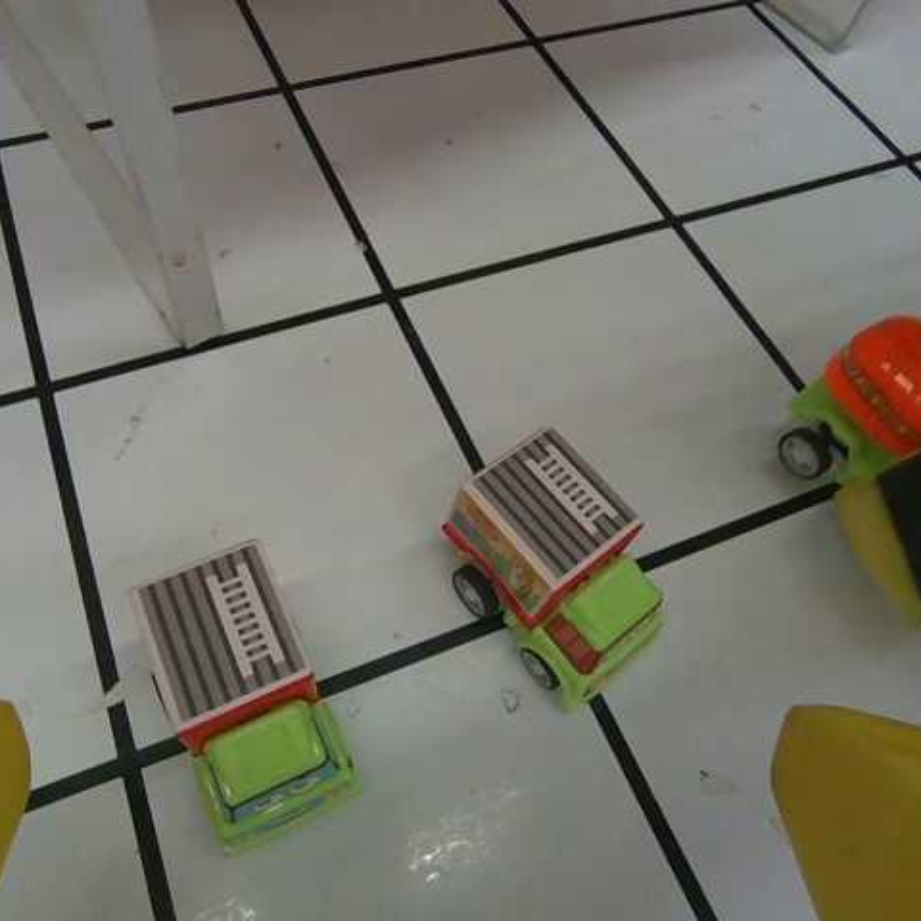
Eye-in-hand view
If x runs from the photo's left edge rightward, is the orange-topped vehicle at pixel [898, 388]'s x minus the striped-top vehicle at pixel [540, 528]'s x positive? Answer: Yes
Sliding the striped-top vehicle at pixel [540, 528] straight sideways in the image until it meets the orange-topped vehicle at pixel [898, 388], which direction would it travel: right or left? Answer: Right
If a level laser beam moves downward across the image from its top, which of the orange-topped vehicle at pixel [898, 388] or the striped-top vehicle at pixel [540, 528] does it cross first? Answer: The orange-topped vehicle
